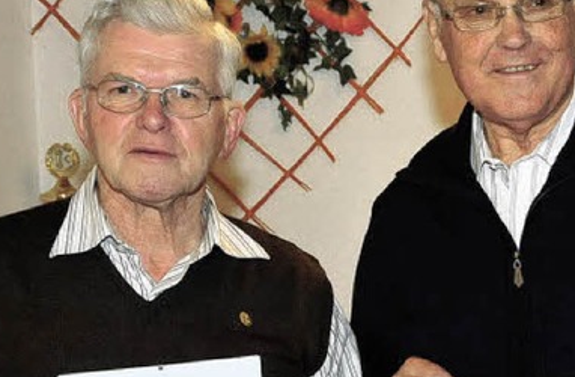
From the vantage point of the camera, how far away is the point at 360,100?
2.83 meters

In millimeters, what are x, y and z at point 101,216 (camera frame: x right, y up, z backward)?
(-243, -36, -1627)

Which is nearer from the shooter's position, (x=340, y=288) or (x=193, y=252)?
(x=193, y=252)

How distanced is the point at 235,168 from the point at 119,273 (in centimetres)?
135

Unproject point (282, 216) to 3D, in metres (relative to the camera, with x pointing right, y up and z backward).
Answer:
(-0.01, -0.07, -2.92)

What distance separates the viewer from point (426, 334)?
166 centimetres

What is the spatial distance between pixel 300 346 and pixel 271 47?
1.32m

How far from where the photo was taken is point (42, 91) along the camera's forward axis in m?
3.07

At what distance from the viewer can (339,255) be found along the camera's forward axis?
114 inches

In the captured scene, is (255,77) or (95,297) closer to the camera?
(95,297)

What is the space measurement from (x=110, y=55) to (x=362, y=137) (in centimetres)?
132

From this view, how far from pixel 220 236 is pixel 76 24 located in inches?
59.0

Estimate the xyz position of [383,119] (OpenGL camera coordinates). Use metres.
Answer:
(0.22, 0.16, -2.82)

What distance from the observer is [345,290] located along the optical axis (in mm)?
2891

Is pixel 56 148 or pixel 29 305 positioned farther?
pixel 56 148

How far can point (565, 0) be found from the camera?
158 cm

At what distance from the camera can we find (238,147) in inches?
115

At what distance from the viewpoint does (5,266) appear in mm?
1578

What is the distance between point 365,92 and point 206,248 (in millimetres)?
1234

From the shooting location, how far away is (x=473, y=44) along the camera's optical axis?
1.59m

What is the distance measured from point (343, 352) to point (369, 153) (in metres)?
1.15
